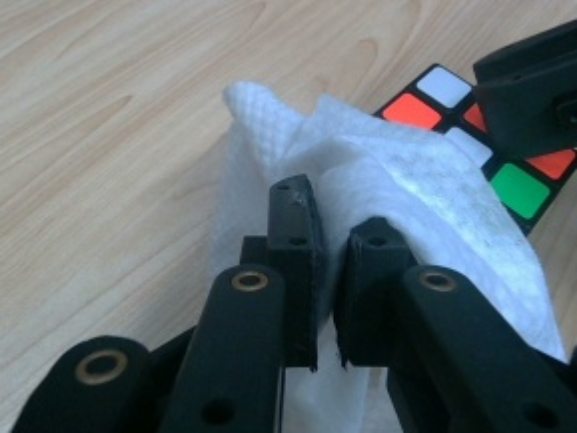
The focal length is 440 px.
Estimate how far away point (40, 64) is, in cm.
21.5
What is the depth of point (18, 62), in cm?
21.5
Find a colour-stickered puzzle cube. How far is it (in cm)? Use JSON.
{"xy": [434, 104], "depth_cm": 13.8}
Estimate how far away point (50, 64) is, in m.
0.21
